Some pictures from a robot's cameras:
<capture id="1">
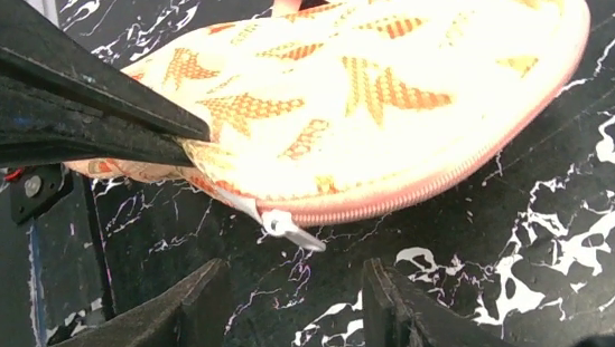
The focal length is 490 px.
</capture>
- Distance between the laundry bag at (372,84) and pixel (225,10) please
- 29.4 cm.
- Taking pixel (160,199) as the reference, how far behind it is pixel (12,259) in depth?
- 6.2 cm.
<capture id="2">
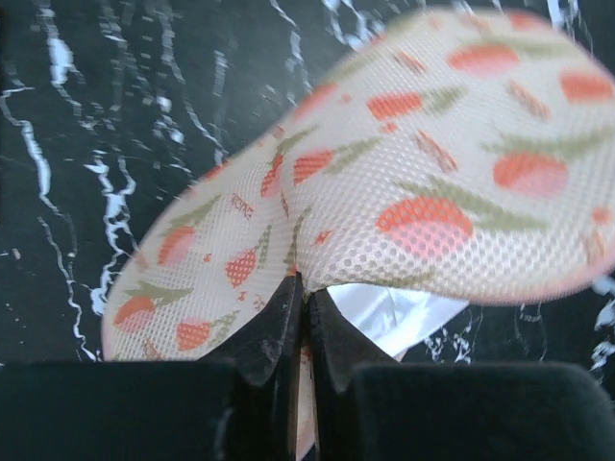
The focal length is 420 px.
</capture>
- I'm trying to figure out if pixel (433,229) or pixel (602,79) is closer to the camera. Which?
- Pixel (433,229).
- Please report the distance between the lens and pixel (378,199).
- 13.8 cm.
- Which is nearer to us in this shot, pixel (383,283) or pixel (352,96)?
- Pixel (383,283).
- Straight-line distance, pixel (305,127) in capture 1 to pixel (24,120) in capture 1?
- 6.8 cm.
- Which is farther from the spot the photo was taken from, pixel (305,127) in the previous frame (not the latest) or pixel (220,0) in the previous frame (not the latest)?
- Pixel (220,0) in the previous frame (not the latest).
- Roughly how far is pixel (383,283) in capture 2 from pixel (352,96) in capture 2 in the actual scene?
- 9.7 cm.
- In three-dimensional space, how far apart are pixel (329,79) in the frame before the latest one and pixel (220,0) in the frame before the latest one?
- 29.4 cm.
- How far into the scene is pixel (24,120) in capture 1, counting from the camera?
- 10.8 cm.
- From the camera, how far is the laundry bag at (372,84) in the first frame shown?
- 14.5 cm.
